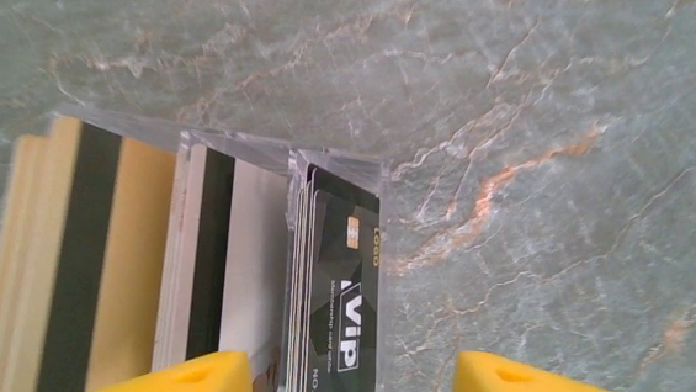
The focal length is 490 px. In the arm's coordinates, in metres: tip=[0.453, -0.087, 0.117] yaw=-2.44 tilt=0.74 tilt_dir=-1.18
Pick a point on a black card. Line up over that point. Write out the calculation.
Black card: at (336, 329)
Spot straight below the gripper: (305, 354)
Offset right in the picture ~ 0.012 m
Offset up in the picture ~ 0.007 m
Picture right, in the arm's axes = (cos(yaw), sin(yaw)) = (cos(-2.44), sin(-2.44)) = (-0.764, -0.645)
Picture up, in the arm's axes = (-sin(yaw), cos(yaw)) = (0.645, -0.764)
Move = offset right * picture right + offset up * picture up = 0.012 * (-0.764, -0.645) + 0.007 * (0.645, -0.764) = (-0.005, -0.013) m
Target = tip + move = (0.453, -0.087) + (-0.005, -0.013) = (0.448, -0.100) m
Length of the move = sqrt((-0.005)**2 + (-0.013)**2) = 0.014 m
Already lined up (within 0.02 m)? 0.014 < 0.02, so yes
